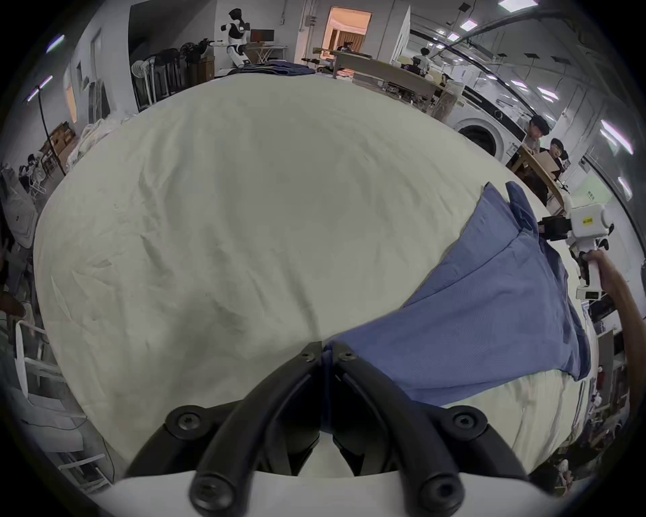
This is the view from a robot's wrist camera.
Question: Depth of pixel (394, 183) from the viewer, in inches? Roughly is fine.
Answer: 8

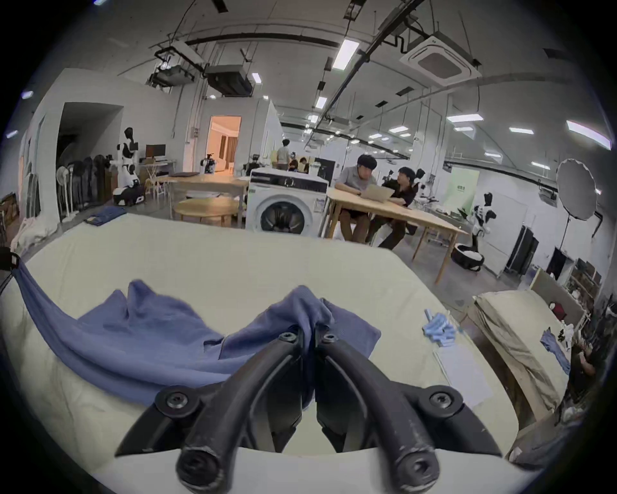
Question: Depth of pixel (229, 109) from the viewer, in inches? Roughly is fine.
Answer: 176

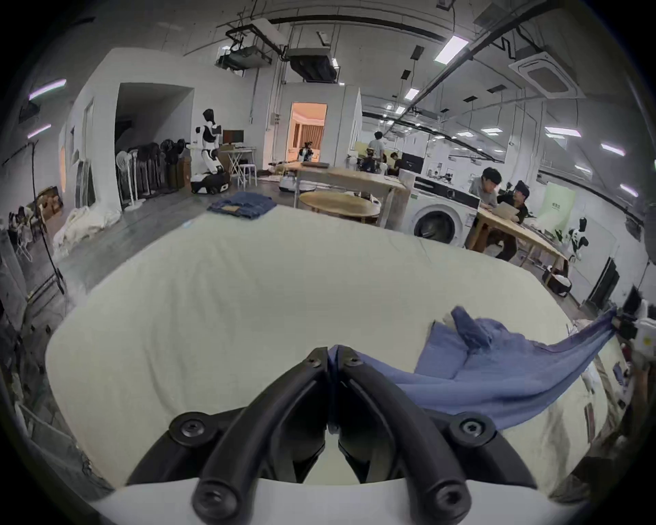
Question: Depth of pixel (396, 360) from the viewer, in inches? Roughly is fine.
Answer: 12

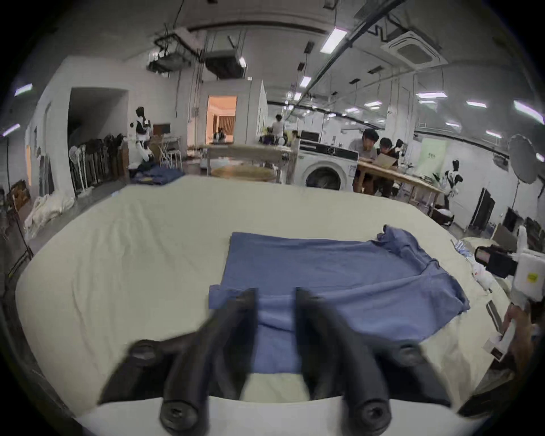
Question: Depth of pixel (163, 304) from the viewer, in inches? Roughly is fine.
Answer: 8

